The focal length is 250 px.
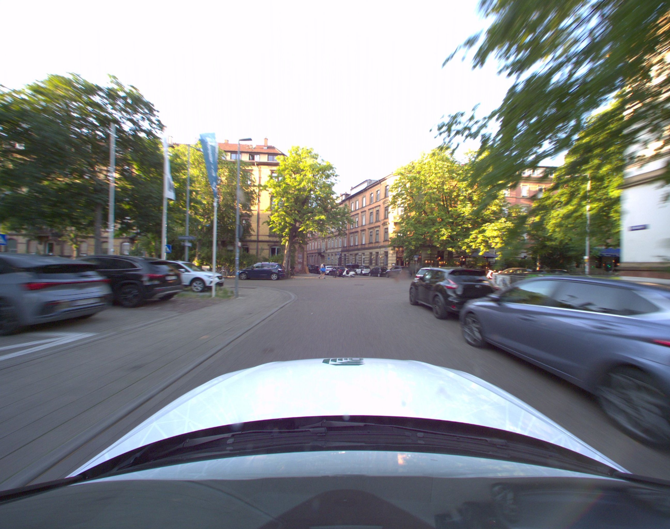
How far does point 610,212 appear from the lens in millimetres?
5104

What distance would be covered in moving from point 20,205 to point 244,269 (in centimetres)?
1459

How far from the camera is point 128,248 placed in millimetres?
34496

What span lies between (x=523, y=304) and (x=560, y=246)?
3178 centimetres

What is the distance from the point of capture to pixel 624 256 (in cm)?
1076

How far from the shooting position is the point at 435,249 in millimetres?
37001

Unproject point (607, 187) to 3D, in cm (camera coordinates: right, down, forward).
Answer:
(515, -144, 483)

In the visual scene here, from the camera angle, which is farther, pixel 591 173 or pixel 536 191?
pixel 591 173

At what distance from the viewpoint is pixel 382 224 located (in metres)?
40.3

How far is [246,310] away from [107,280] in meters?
3.54

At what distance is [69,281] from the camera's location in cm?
529

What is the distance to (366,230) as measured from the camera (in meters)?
45.6

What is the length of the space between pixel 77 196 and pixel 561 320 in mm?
18194

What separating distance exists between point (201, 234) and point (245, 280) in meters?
9.88

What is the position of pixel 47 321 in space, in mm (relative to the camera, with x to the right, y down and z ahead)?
(-5753, 1130, 4934)

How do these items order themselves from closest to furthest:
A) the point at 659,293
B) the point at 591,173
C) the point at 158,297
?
1. the point at 659,293
2. the point at 591,173
3. the point at 158,297

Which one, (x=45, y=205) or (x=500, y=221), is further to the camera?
(x=500, y=221)

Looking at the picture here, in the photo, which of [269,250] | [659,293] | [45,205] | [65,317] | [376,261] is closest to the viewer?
[659,293]

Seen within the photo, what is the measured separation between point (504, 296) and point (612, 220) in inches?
127

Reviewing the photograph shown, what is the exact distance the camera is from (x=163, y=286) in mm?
8222

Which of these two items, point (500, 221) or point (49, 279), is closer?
point (49, 279)

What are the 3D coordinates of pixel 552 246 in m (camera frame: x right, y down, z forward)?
(23.63, -1.78, 27.92)

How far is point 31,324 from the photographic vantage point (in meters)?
4.83
